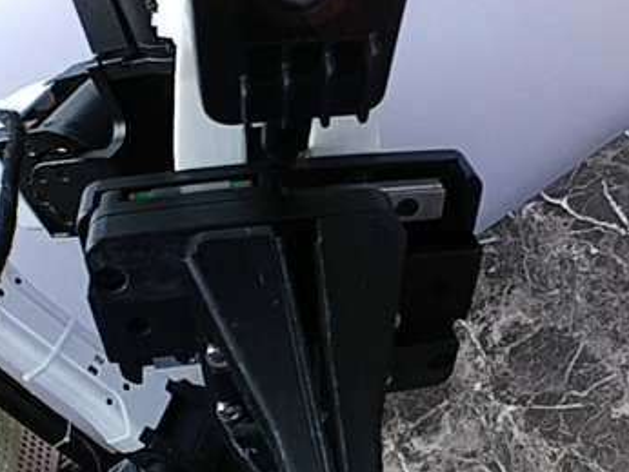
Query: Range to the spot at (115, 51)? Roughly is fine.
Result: 21 cm.
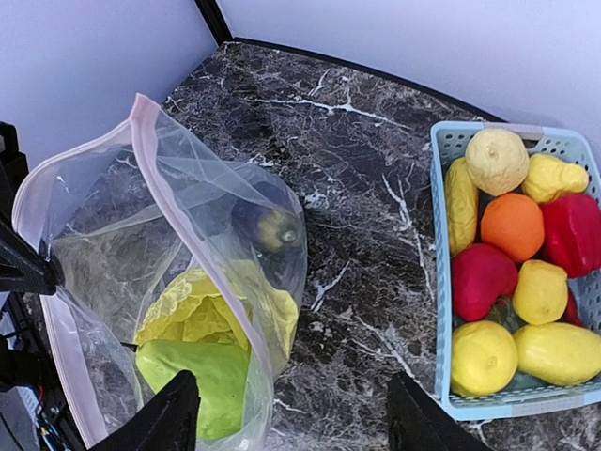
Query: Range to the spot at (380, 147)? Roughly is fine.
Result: 42 cm.
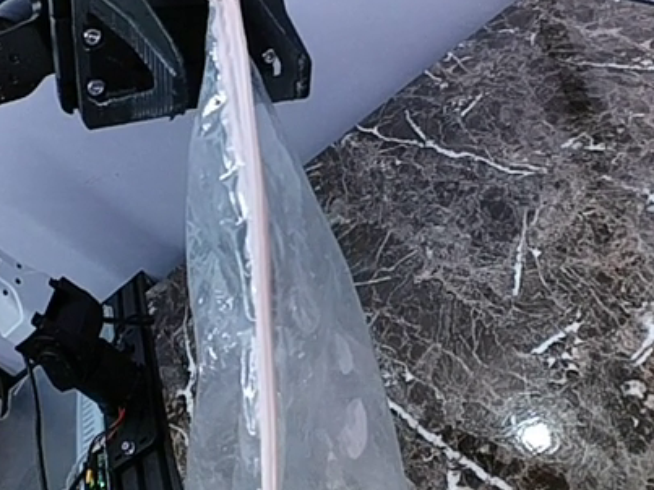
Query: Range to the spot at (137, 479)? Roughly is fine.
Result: 47 cm.
